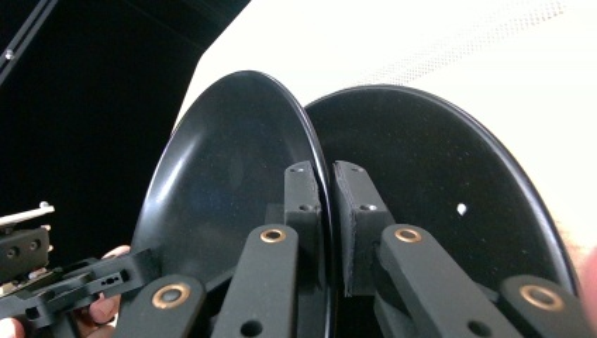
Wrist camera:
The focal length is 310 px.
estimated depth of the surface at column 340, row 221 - 8.6 cm.
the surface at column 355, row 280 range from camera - 7.7 cm.
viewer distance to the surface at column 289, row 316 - 4.8 cm.
